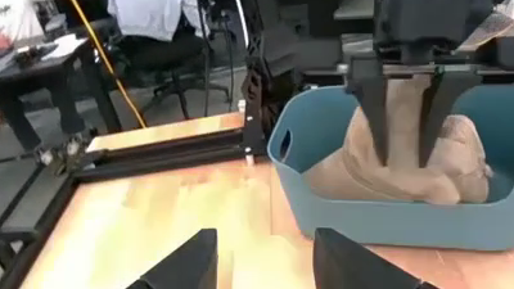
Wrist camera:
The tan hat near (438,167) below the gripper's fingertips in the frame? No.
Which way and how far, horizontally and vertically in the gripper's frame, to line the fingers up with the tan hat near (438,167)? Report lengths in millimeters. Move 189 millimeters to the right and 66 millimeters down.
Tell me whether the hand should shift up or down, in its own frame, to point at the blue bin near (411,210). Move the gripper down.
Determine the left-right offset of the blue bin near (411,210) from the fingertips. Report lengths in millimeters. That's 173 millimeters to the right.
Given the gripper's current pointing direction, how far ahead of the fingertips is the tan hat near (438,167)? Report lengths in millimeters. Around 267 millimeters to go.
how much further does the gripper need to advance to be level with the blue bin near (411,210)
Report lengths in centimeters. Around 27.2 centimeters forward.
